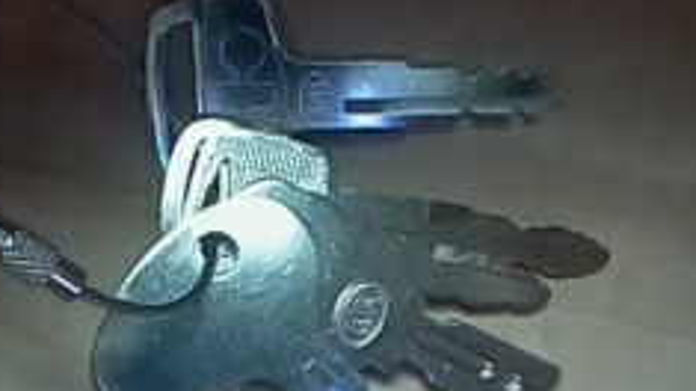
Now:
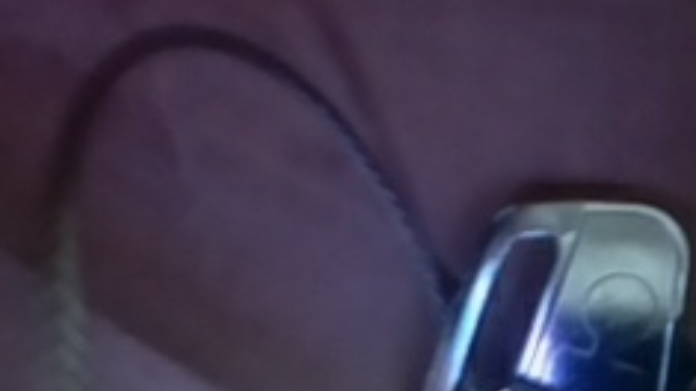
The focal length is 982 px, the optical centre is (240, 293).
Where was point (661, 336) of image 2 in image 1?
[272, 59]
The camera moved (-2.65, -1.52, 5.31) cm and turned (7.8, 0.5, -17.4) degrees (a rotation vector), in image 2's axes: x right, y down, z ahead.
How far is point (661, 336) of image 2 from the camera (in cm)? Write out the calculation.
Same point in image 1: (272, 59)
Lens distortion: small
Corrected for the turn = (272, 59) rotated by (-7.8, -0.5, 17.4) degrees = (310, 213)
Parallax in x = 310 - 661 = -351 px
Pixels from centre = 310 - 240 = 70 px
Depth = (focal length * move right - pixels from centre * move ahead) / parallax = (982 * (-2.65) - 70 * 5.31) / (-351) = (-2602.3 - 371.7) / (-351) = -2974 / (-351) = 8.5 cm
